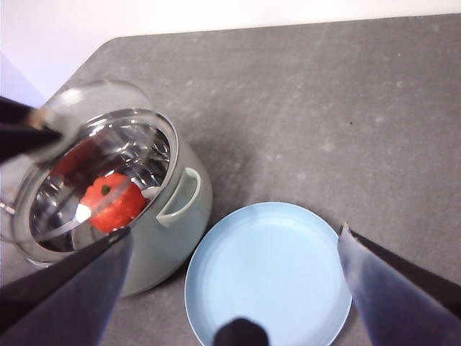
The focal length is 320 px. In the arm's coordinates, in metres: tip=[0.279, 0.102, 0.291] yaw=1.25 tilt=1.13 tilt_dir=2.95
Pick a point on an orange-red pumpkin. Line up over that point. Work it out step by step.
Orange-red pumpkin: at (114, 204)
Where the gripper would land: below the picture
Error right in the picture ≈ -0.210 m
Error up in the picture ≈ 0.182 m
Picture right, in the arm's axes = (cos(yaw), sin(yaw)) = (cos(1.25), sin(1.25)) = (0.315, 0.949)
Picture up, in the arm's axes = (-sin(yaw), cos(yaw)) = (-0.949, 0.315)
Move = error right × picture right + error up × picture up = -0.210 × (0.315, 0.949) + 0.182 × (-0.949, 0.315) = (-0.239, -0.142) m
Goal = tip + move = (0.279, 0.102) + (-0.239, -0.142) = (0.040, -0.040) m
Distance to move = √((-0.239)² + (-0.142)²) = 0.278 m
Already lined up (within 0.02 m)? 0.278 ≥ 0.02, so no
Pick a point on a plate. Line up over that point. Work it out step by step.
Plate: at (266, 277)
Where the gripper would land: below the picture
Error right in the picture ≈ -0.031 m
Error up in the picture ≈ 0.105 m
Picture right, in the arm's axes = (cos(yaw), sin(yaw)) = (cos(1.25), sin(1.25)) = (0.315, 0.949)
Picture up, in the arm's axes = (-sin(yaw), cos(yaw)) = (-0.949, 0.315)
Move = error right × picture right + error up × picture up = -0.031 × (0.315, 0.949) + 0.105 × (-0.949, 0.315) = (-0.109, 0.004) m
Goal = tip + move = (0.279, 0.102) + (-0.109, 0.004) = (0.170, 0.106) m
Distance to move = √((-0.109)² + 0.004²) = 0.109 m
Already lined up (within 0.02 m)? 0.109 ≥ 0.02, so no
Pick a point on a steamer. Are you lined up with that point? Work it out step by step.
Steamer: at (184, 217)
Where the gripper would land: below the picture
Error right in the picture ≈ -0.112 m
Error up in the picture ≈ 0.149 m
Picture right, in the arm's axes = (cos(yaw), sin(yaw)) = (cos(1.25), sin(1.25)) = (0.315, 0.949)
Picture up, in the arm's axes = (-sin(yaw), cos(yaw)) = (-0.949, 0.315)
Move = error right × picture right + error up × picture up = -0.112 × (0.315, 0.949) + 0.149 × (-0.949, 0.315) = (-0.177, -0.059) m
Goal = tip + move = (0.279, 0.102) + (-0.177, -0.059) = (0.102, 0.043) m
Distance to move = √((-0.177)² + (-0.059)²) = 0.187 m
Lined up (within 0.02 m)? 0.187 ≥ 0.02, so no
